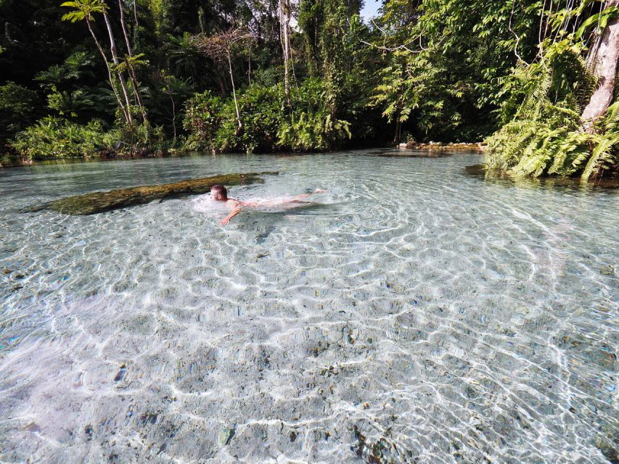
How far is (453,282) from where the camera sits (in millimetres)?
2811

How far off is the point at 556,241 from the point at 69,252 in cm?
609

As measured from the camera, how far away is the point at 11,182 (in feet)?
30.0

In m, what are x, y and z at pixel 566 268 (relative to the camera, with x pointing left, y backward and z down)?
(-2.63, -2.97, 0.37)

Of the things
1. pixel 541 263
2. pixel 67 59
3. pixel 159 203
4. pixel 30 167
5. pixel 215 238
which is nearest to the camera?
pixel 541 263

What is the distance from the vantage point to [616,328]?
2.14 m

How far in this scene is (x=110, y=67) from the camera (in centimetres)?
1652

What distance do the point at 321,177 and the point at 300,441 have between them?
7.37 metres

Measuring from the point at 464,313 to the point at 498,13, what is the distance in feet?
43.0

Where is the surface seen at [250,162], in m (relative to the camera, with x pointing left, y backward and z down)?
(2.59, -12.80, -3.05)

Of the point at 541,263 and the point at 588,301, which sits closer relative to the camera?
the point at 588,301

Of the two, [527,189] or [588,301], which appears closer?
[588,301]

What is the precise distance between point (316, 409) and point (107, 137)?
21.1m

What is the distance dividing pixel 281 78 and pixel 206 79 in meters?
8.70

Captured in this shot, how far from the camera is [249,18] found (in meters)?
28.3

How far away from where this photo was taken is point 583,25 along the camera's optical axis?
6113mm

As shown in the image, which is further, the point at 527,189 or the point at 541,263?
the point at 527,189

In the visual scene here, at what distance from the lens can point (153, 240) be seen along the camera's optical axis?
399 cm

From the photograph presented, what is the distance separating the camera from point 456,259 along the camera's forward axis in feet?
10.6

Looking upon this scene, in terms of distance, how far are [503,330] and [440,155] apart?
42.1ft

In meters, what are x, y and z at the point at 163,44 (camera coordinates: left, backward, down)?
(12.28, -24.50, -15.80)

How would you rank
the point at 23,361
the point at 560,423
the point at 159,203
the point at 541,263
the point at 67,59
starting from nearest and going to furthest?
the point at 560,423 → the point at 23,361 → the point at 541,263 → the point at 159,203 → the point at 67,59

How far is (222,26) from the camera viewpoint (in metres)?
29.8
